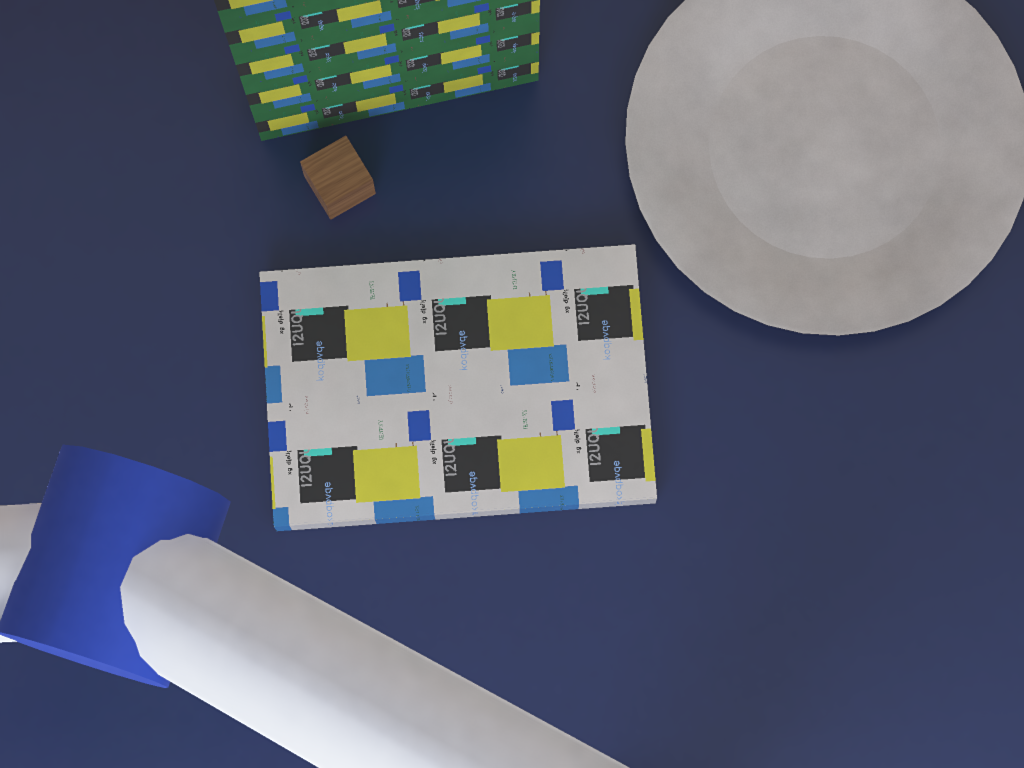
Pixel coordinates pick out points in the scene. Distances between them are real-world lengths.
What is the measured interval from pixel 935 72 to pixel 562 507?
15.13 inches

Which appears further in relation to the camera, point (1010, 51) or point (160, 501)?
point (1010, 51)

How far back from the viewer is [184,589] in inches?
48.78

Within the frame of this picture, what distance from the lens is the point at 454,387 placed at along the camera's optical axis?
167.9 cm

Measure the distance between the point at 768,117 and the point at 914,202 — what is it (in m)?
0.112

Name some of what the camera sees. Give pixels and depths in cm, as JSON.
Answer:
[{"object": "plate", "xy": [827, 155], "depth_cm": 172.7}]

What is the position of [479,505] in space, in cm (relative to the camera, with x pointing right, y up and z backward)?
(-2.1, -7.8, -166.4)

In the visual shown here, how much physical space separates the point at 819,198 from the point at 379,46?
31.9 cm

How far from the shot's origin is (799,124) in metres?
1.731

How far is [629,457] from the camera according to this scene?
5.478 ft

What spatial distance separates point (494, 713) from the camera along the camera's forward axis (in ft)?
3.870

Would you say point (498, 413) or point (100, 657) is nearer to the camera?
point (100, 657)

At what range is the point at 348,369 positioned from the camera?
5.518ft

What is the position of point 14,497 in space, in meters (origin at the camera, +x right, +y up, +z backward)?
(-0.322, -0.073, -1.687)

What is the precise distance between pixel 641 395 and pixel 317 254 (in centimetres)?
23.5

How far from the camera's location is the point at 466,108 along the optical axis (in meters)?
1.739

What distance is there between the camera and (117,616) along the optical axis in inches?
49.19
